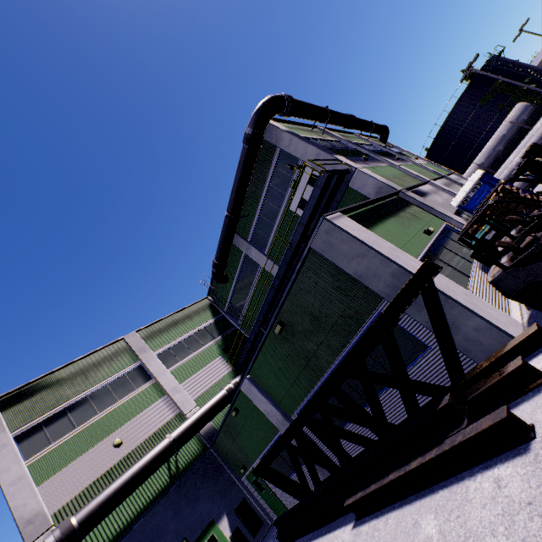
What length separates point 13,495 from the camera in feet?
40.7

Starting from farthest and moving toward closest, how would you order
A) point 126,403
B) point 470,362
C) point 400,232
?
1. point 126,403
2. point 400,232
3. point 470,362

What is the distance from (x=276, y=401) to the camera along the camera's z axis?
11.4 m

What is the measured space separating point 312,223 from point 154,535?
17.3 metres

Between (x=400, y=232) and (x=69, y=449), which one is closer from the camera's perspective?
(x=400, y=232)

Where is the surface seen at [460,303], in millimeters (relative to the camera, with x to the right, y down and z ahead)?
(4142, 713, 5930)

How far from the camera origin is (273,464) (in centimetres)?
1328

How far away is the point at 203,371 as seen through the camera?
20219 millimetres

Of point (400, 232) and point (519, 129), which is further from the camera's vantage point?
point (519, 129)

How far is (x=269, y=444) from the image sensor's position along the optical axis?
41.6 feet

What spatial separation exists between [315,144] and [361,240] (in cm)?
1087

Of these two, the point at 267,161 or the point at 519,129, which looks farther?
the point at 519,129

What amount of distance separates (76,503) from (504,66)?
222ft

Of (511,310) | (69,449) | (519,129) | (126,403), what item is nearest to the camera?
(511,310)

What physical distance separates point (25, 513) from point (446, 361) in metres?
18.4

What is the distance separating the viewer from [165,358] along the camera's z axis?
66.2 ft

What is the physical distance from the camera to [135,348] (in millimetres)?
19672

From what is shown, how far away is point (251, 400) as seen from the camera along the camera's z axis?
12062 millimetres

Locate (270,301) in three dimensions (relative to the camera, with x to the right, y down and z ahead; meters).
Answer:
(-0.03, 1.88, 16.47)

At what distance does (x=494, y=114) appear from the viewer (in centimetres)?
4078

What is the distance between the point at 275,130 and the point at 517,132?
1760 cm

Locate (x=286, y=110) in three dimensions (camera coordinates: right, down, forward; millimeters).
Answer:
(934, -9568, 16156)

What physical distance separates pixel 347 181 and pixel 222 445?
1656 centimetres
